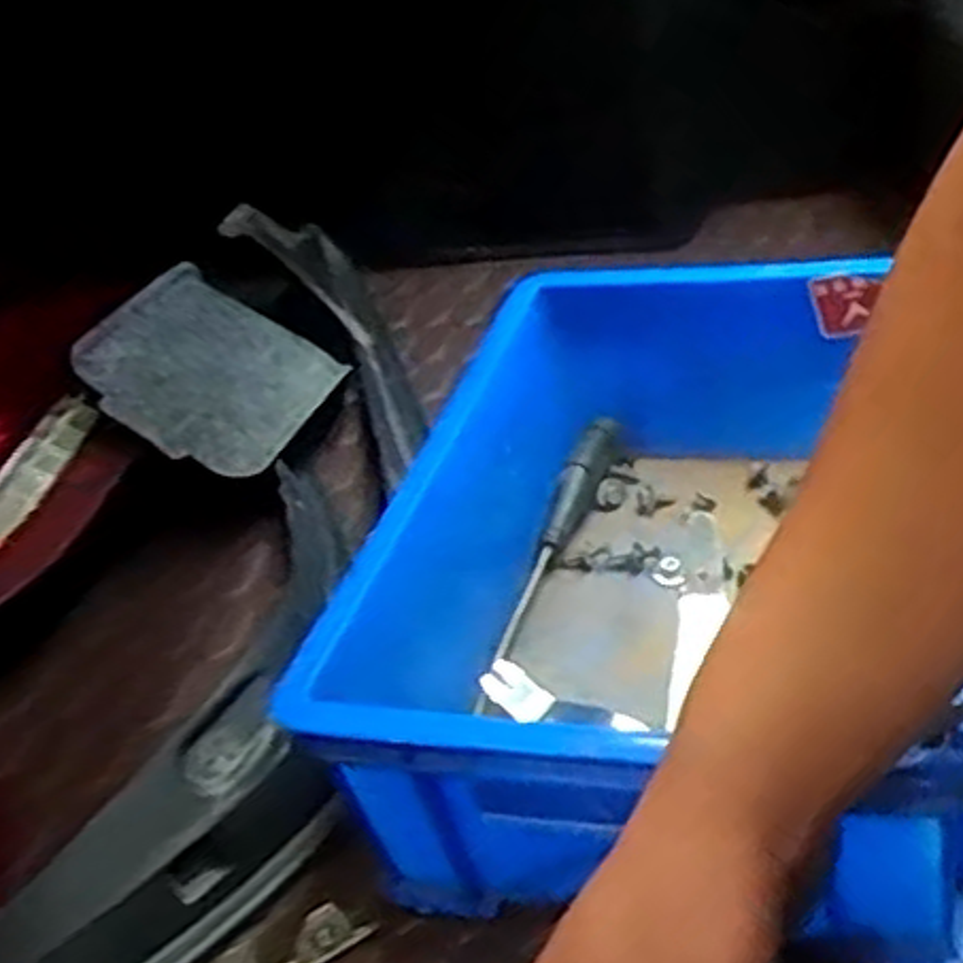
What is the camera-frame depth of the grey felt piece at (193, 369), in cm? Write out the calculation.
Edges: (110, 313), (296, 434)
Actual span across the view ≈ 14.0 cm
Apparent span = sqrt((296 - 110)^2 + (434 - 313)^2) = 222 px
Focal length ≈ 1220 px
Distance from the camera = focal length * actual span / apparent span = 1220 * 14.0 / 222 = 76.9 cm
